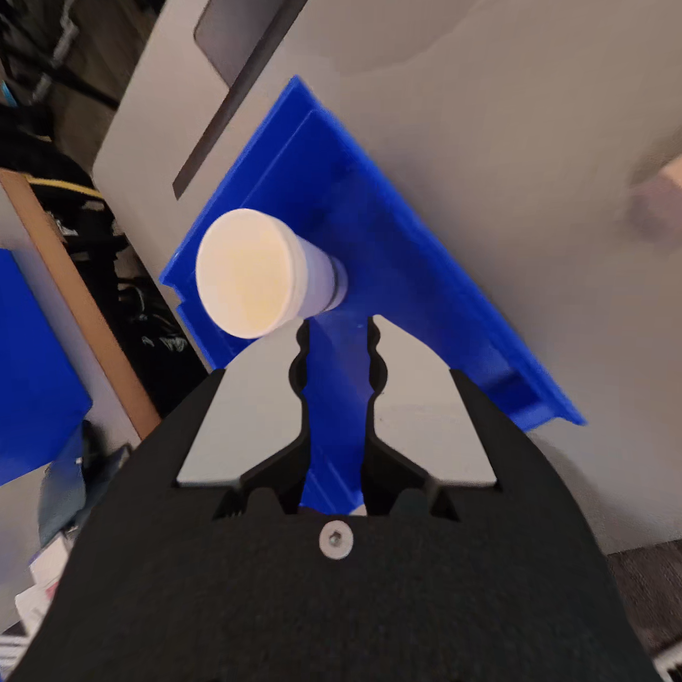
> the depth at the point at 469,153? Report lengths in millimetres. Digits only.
245
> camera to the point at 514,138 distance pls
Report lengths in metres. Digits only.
0.231
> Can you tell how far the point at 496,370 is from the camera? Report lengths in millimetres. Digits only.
259
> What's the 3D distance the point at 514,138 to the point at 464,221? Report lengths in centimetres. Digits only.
6.9
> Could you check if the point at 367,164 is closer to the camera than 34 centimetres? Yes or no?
yes
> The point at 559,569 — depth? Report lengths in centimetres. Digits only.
4.9
